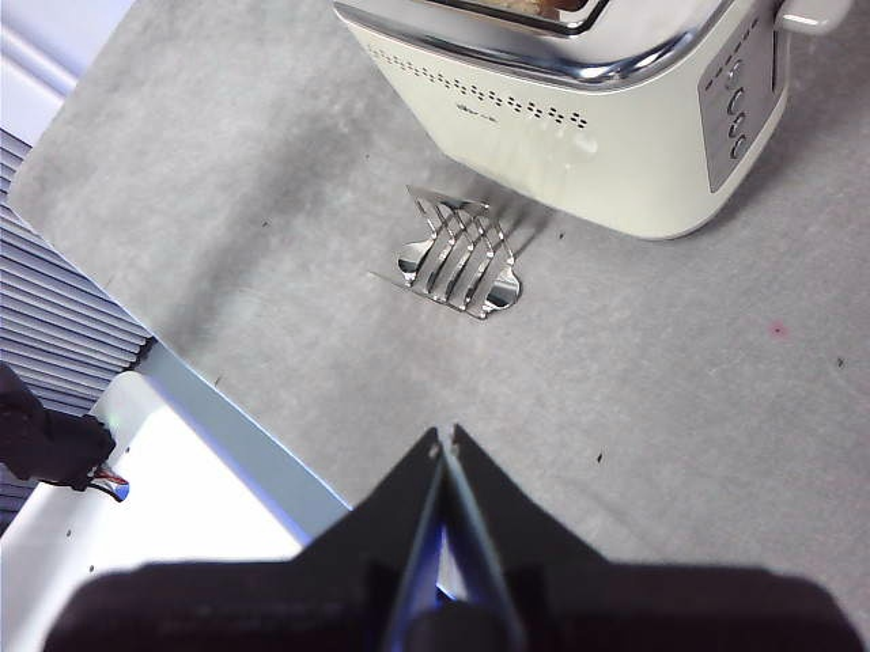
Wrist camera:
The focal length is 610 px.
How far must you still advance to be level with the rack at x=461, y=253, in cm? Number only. 37.3
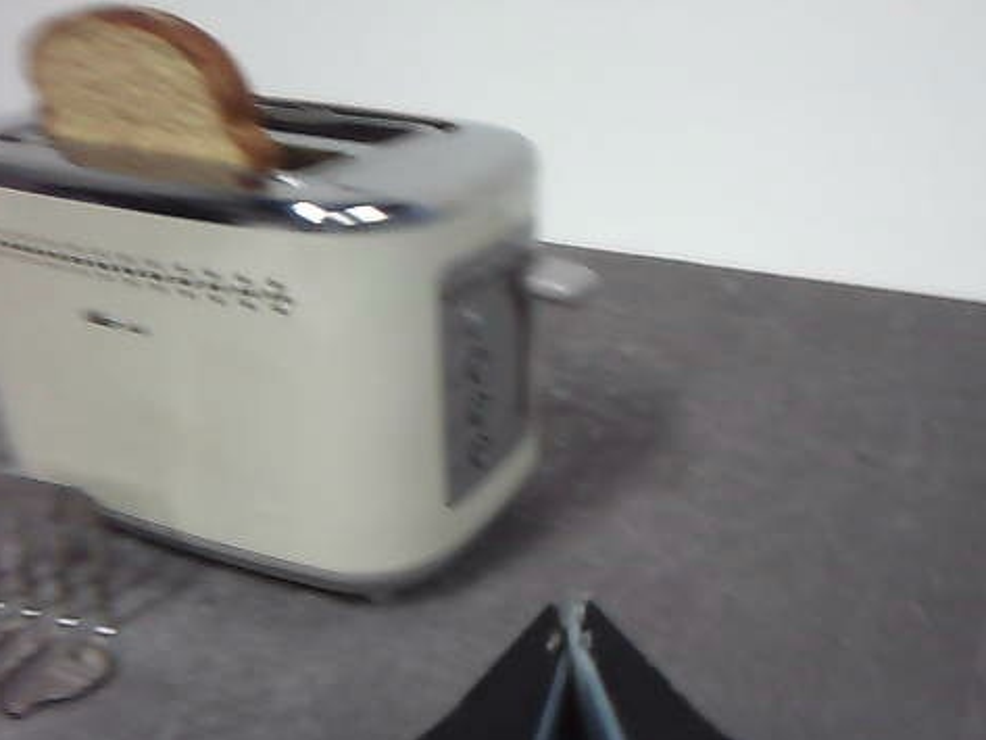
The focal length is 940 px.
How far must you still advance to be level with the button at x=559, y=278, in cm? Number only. 29.0
